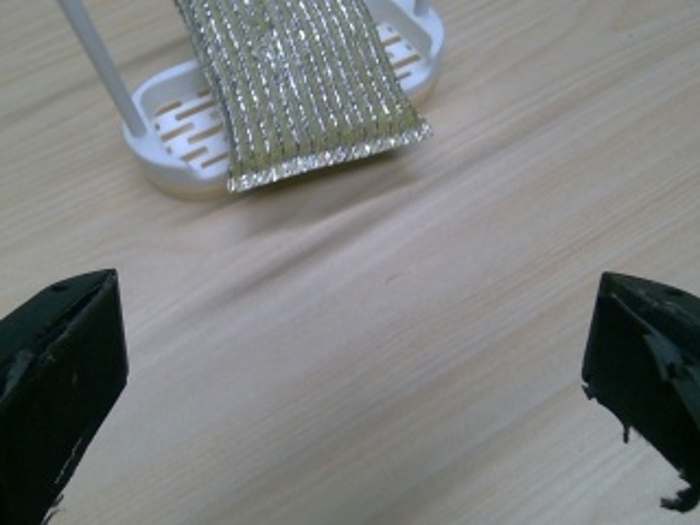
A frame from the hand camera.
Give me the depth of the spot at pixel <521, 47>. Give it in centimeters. approximately 27.4 centimeters
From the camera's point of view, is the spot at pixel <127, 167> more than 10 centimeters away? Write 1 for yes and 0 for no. 1
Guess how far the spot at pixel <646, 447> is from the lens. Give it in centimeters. approximately 18.2 centimeters
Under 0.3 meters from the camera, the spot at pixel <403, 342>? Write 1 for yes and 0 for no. 1
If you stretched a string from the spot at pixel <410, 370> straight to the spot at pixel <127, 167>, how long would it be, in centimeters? approximately 17.2 centimeters
